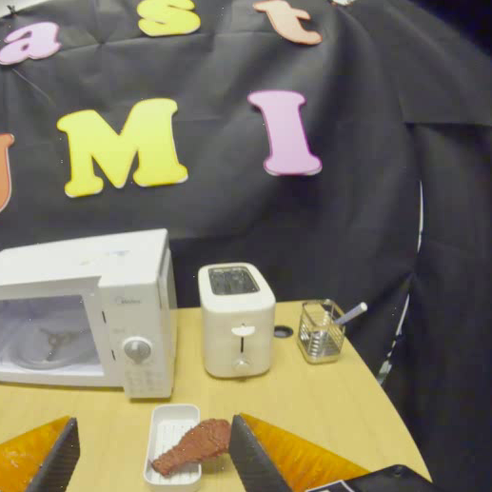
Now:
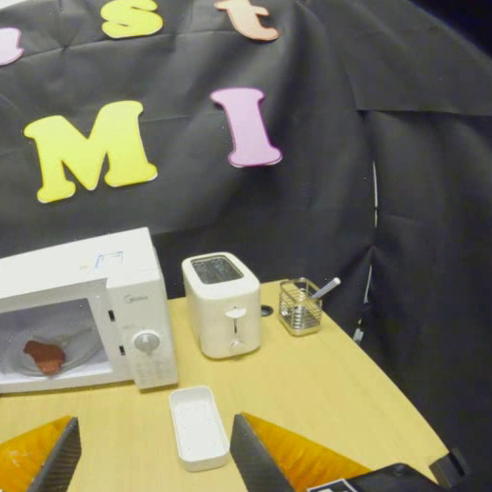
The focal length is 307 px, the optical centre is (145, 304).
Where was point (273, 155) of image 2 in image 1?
[312, 164]
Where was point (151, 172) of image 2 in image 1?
[182, 174]
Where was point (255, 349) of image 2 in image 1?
[263, 372]
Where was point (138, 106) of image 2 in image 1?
[172, 104]
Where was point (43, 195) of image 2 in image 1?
[70, 189]
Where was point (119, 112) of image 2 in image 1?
[152, 110]
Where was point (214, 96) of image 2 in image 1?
[252, 98]
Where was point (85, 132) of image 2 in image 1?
[117, 128]
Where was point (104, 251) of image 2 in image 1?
[112, 249]
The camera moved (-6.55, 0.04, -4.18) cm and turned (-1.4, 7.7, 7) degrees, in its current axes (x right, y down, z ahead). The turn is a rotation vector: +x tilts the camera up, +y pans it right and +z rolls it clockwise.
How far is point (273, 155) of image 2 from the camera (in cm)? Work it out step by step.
In image 1: (312, 164)
Lens distortion: too large to triangulate
Estimated depth: about 74.6 cm
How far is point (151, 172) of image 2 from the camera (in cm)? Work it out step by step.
In image 1: (182, 174)
Lens distortion: too large to triangulate
Estimated depth: about 79.9 cm
